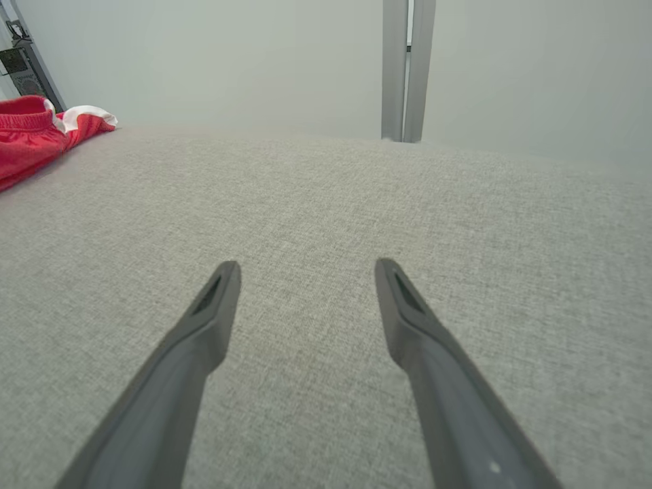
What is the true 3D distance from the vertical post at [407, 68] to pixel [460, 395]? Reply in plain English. They're about 0.589 metres apart.
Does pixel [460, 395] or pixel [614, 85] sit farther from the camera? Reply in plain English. The farther one is pixel [614, 85].
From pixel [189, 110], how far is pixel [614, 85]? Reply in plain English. Best guess: 0.796 metres.
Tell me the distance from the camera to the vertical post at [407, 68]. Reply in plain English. 0.554 metres.
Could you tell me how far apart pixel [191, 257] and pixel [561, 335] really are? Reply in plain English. It's about 0.169 metres.
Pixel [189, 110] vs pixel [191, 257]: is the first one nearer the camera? no
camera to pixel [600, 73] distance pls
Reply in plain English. 0.461 metres, roughly.
